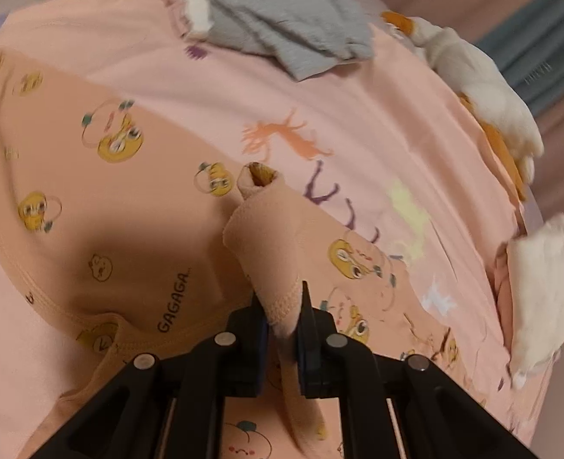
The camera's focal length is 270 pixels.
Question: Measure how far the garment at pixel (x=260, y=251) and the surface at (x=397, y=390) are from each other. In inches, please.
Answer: About 2.5 inches apart.

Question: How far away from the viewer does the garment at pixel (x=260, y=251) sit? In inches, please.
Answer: Estimated at 3.6 inches.

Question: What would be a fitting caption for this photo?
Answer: A black gripper holds a pinched fold of peach fabric printed with cartoon characters.

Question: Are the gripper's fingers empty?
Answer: No, they are pinching a fold of fabric.

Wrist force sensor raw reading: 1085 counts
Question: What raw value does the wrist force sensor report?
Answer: 1085 counts

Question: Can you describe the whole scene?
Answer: A black two-fingered gripper reaches in from the bottom and pinches up a fold of peach cloth decorated with yellow cartoon characters. The cloth lies on a pale pink sheet with colorful animal-like prints. A gray cloth sits at the top, and white and orange soft items lie along the right side.

